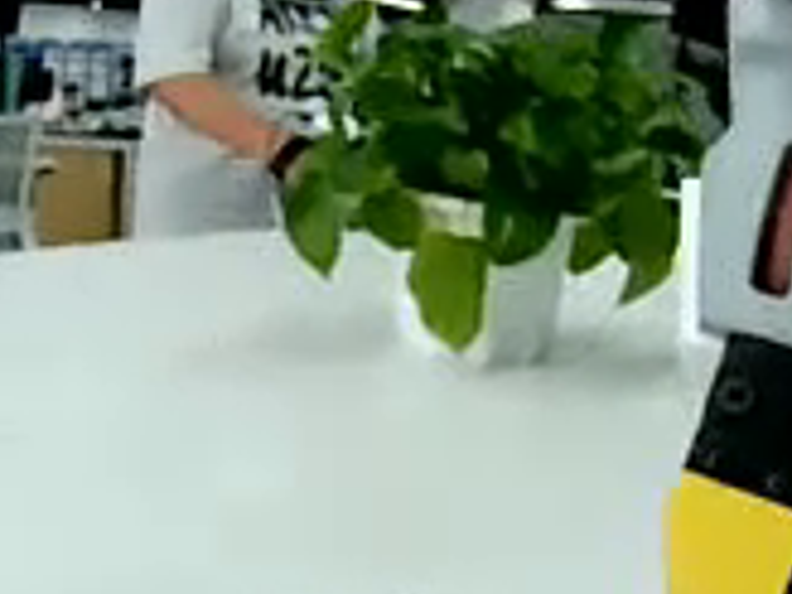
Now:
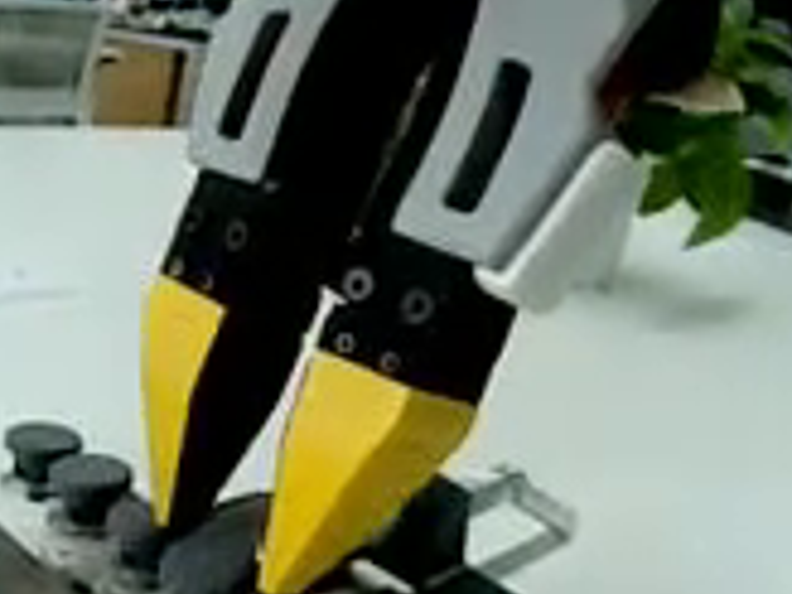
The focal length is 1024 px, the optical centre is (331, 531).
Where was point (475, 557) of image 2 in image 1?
out of view
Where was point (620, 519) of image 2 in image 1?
out of view
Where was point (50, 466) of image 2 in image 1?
out of view
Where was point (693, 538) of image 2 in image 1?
out of view
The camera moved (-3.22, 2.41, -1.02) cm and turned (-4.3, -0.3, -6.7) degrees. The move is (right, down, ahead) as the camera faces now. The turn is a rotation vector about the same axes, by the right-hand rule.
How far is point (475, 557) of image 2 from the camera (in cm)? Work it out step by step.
Same point in image 1: out of view, so can't triangulate
Depth ≈ 37.0 cm
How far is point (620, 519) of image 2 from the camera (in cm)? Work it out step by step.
Same point in image 1: out of view, so can't triangulate
Depth ≈ 43.2 cm
